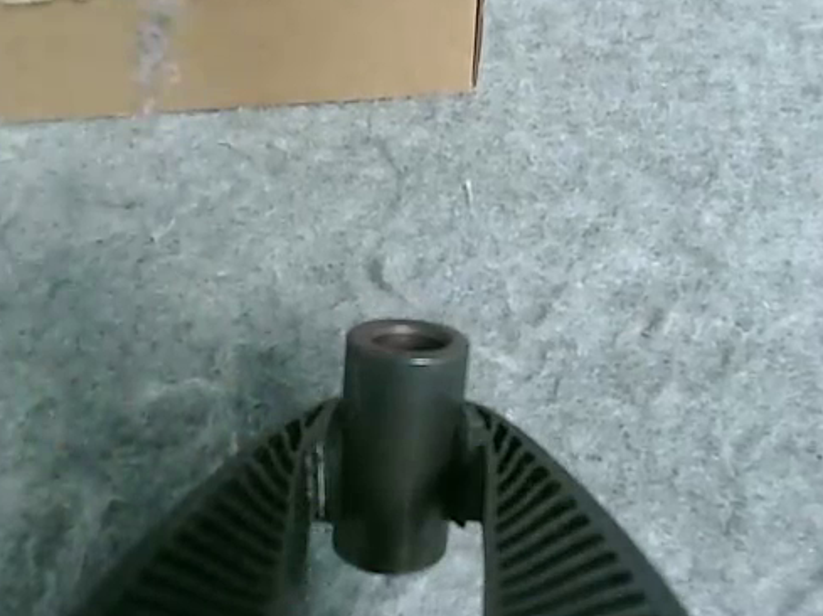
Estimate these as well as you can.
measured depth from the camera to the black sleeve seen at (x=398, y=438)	11.0 cm.
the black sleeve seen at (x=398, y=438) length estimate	3.9 cm.
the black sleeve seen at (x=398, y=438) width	2.1 cm.
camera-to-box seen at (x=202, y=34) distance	21.1 cm.
